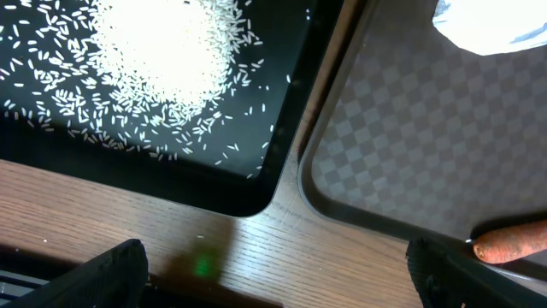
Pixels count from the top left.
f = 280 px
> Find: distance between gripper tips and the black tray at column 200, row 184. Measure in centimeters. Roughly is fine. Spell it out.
Fifteen centimetres
